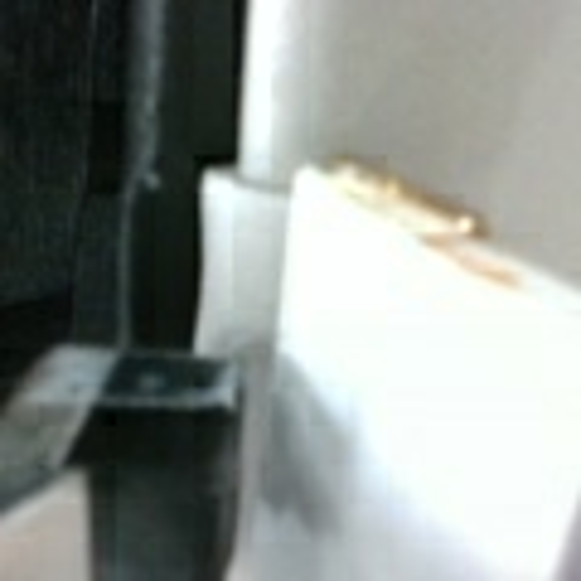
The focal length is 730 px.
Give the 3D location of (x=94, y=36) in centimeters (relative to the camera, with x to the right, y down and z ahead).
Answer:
(-5.8, -7.4, 19.7)

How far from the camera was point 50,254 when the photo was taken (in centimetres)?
22.3

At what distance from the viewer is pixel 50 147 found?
0.672 ft

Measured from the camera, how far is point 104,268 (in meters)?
0.240

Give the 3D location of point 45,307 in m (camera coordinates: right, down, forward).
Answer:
(-0.085, -0.002, 0.233)

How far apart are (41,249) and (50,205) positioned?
0.014m

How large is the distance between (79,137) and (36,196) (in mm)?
21

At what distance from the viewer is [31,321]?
0.763ft

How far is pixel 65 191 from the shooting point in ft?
0.705

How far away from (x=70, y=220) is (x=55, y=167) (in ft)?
0.060

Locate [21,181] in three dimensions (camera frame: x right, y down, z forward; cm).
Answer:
(-8.1, -3.6, 20.5)

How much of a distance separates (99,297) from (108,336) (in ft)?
0.062

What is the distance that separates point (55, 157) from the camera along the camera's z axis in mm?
207

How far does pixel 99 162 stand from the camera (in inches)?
8.56

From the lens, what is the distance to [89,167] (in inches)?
8.50

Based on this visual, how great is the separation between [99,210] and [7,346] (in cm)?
5.2

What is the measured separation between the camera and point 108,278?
0.244m
